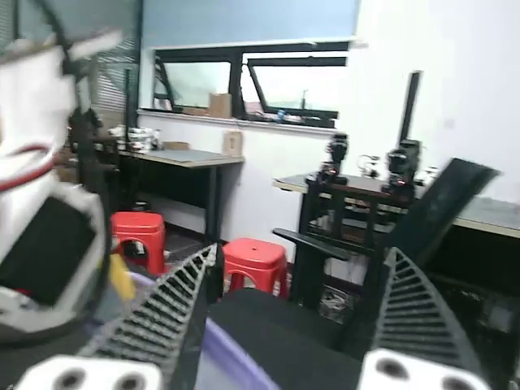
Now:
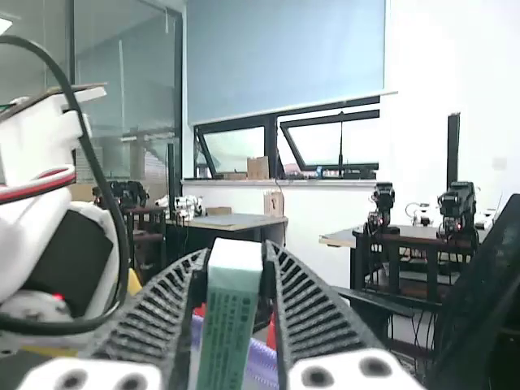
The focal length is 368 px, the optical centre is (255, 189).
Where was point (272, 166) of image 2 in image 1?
[234, 104]
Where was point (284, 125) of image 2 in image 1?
[251, 63]
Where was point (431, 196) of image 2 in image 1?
[381, 149]
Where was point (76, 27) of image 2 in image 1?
out of view
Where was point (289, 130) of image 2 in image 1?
[255, 68]
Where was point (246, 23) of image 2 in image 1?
out of view
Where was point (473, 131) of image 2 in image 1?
[431, 89]
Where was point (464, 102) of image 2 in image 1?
[427, 60]
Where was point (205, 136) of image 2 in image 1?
[167, 64]
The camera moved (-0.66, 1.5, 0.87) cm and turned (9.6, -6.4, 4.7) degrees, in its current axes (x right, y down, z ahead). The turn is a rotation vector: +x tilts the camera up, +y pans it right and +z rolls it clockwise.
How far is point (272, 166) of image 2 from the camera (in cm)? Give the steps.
Match in image 1: (234, 104)
Lens distortion: small
Without the rotation = (234, 104) rotated by (-9.6, 6.4, -4.7) degrees = (271, 167)
Parallax in x = 271 - 272 = -1 px, too small to triangulate
Depth by eye: about 263.5 cm
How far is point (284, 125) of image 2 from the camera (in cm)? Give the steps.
Match in image 1: (251, 63)
Lens distortion: small
Without the rotation = (251, 63) rotated by (-9.6, 6.4, -4.7) degrees = (284, 127)
Parallax in y = 127 - 125 = 2 px, too small to triangulate
Depth by eye: about 257.0 cm
